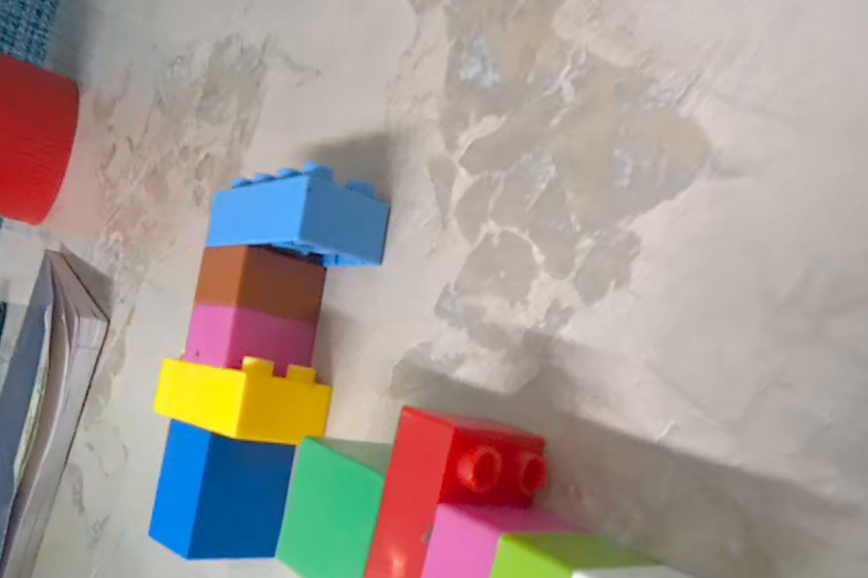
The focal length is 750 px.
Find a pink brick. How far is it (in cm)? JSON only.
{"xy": [228, 335], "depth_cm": 24.5}
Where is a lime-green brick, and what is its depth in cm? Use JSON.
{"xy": [537, 561], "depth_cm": 14.1}
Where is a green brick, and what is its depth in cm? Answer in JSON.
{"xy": [338, 473], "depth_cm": 19.2}
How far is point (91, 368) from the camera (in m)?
0.41
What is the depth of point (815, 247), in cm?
14.9
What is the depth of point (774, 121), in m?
0.16
